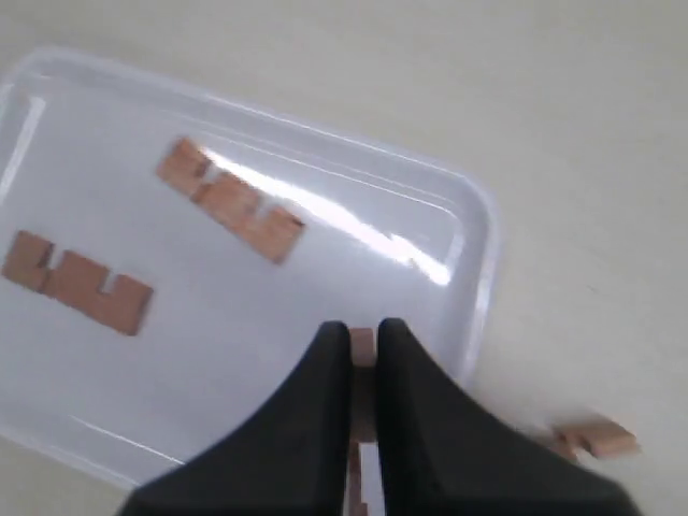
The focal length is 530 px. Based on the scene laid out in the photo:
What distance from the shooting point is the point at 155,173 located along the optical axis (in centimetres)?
27.2

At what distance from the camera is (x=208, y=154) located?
27.1cm

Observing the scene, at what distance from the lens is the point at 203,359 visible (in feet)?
0.862

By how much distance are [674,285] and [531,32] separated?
0.138 meters

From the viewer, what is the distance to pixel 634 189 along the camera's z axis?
0.827 feet

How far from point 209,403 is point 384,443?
0.593 ft

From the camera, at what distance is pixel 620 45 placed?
0.259 meters

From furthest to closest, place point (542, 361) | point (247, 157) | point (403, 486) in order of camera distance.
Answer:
point (247, 157) → point (542, 361) → point (403, 486)

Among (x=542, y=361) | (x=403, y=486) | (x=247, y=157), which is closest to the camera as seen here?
(x=403, y=486)

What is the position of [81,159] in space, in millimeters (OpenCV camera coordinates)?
(-136, -40, 278)

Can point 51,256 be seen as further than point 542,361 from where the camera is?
Yes

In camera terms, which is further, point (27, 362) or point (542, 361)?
point (27, 362)

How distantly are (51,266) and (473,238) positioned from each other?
0.213 m

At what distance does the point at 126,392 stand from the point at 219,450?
224mm

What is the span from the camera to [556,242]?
0.831ft

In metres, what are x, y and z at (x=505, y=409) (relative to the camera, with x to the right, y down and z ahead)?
(0.076, 0.081, 0.249)

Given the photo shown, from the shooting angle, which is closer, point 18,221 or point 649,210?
point 649,210

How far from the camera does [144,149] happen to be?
275 millimetres

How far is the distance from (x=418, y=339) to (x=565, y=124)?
0.413 ft

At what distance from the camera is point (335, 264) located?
26.1cm

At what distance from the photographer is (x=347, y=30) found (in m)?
0.272

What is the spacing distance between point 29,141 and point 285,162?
0.449 ft

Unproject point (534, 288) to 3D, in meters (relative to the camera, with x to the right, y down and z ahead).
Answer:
(0.091, 0.025, 0.252)
